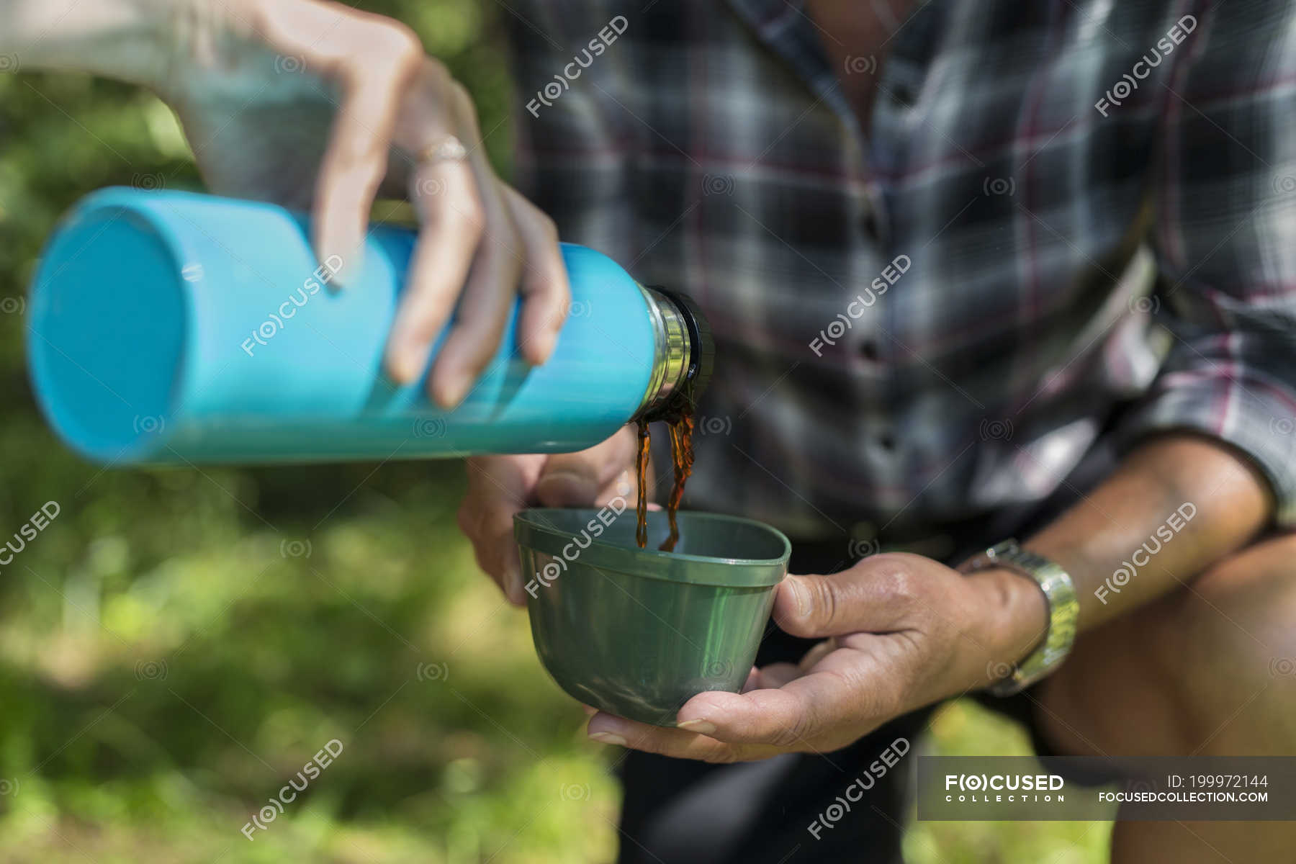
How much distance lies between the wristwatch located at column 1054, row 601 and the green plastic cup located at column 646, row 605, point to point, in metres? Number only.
0.206
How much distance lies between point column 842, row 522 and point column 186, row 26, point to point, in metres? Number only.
0.402
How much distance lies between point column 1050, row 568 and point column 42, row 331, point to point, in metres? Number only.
0.403
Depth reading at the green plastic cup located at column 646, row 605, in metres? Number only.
0.512
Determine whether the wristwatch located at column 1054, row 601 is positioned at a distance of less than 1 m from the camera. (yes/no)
Yes
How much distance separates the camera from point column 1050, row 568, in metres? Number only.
0.638
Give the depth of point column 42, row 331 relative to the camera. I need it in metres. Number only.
0.435
